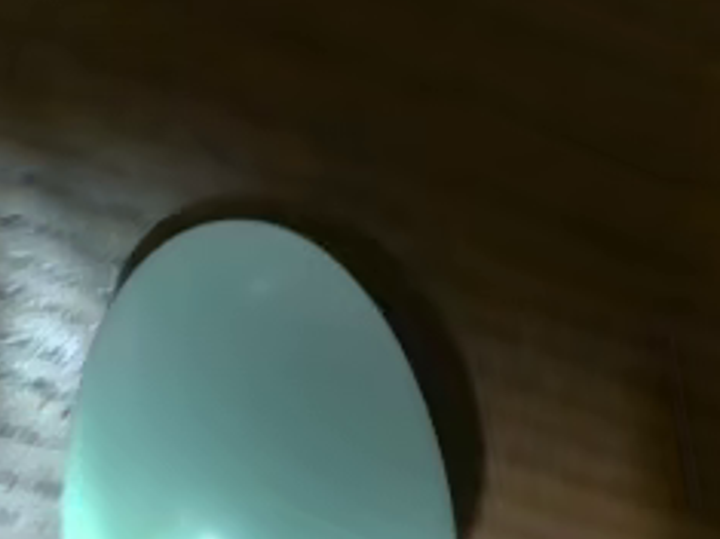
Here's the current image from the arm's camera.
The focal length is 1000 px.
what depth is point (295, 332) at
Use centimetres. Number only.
8.0
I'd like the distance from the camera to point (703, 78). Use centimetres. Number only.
7.5
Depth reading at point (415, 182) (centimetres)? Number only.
7.8
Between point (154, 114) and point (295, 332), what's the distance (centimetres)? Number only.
2.1
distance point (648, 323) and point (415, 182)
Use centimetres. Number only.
2.4
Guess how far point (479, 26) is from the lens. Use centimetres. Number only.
7.2
